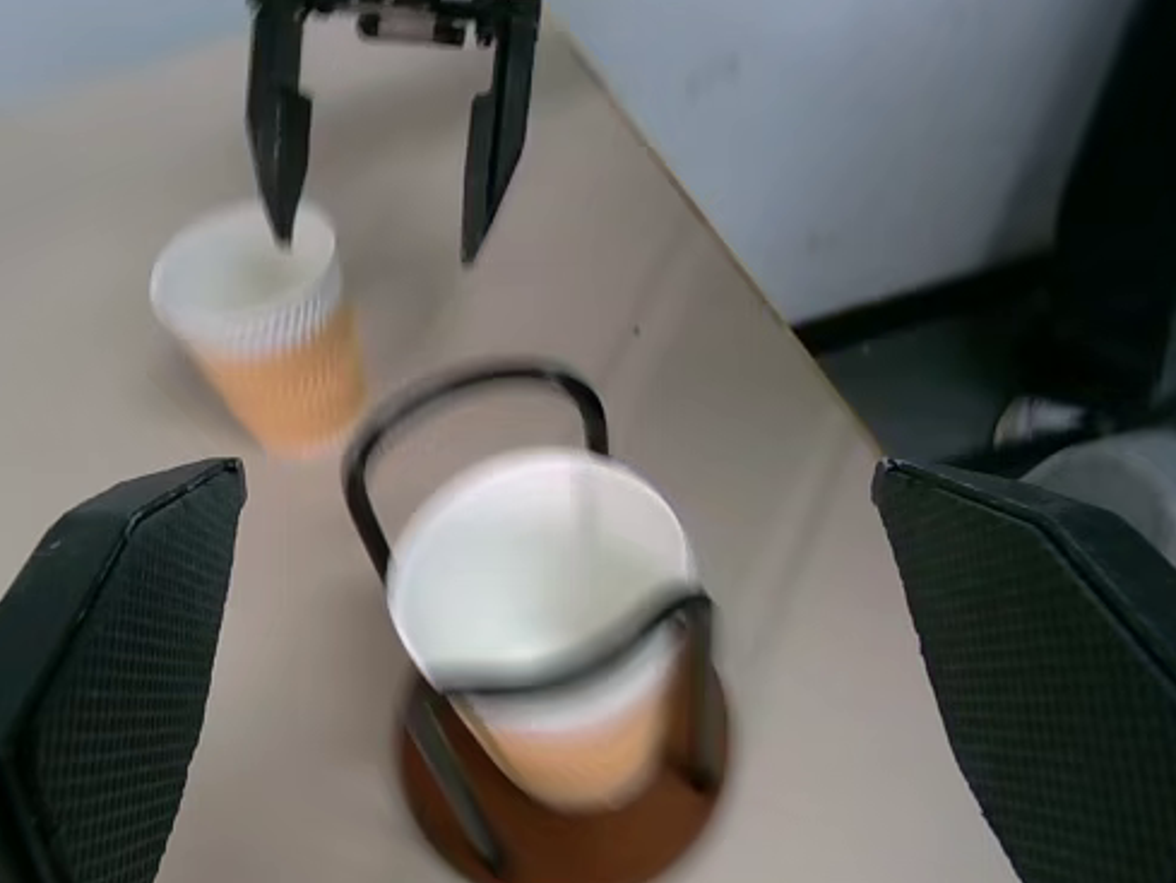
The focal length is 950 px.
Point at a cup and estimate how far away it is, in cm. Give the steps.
Pixel: (258, 313)
Edges: (186, 348), (351, 311)
Size in the image = √((351 - 186)² + (348 - 311)²) = 169 px
Actual size ≈ 6.1 cm
Distance from the camera = focal length × actual size / size in the image = 950 × 6.1 / 169 = 34.3 cm
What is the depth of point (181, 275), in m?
0.345
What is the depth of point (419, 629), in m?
0.230
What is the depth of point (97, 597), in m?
0.069
